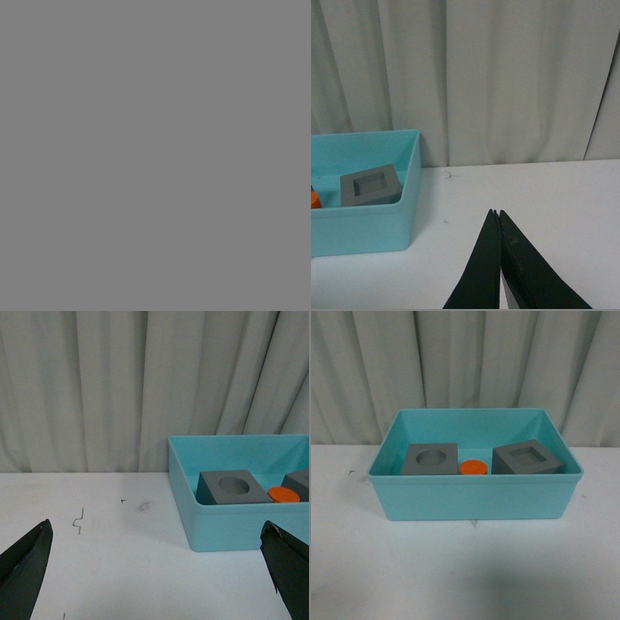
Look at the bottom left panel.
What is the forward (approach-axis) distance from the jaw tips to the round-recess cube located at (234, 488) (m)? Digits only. 0.283
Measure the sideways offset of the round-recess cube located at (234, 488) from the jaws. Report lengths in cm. right 17.3
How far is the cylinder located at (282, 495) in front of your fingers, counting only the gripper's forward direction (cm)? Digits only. 25.6
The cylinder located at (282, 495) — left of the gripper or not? no
